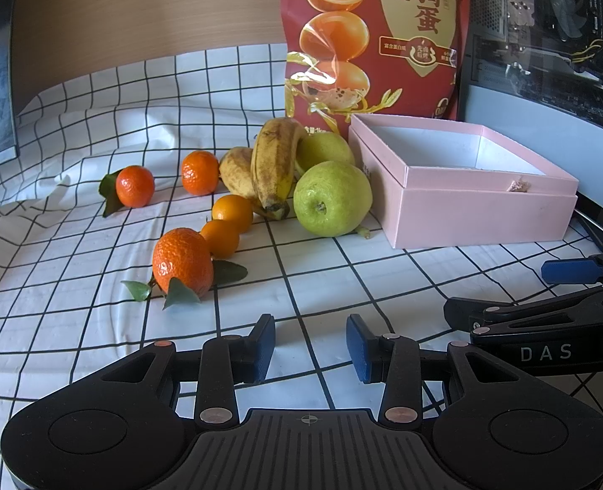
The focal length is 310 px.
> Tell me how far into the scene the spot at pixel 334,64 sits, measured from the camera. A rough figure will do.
345 mm
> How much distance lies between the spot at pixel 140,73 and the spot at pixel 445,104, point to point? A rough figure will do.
441 mm
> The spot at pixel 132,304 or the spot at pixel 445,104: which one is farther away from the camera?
The spot at pixel 445,104
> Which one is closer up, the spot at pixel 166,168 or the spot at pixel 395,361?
The spot at pixel 395,361
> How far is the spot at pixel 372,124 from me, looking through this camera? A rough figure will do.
364 mm
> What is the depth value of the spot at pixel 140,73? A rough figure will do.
371 mm
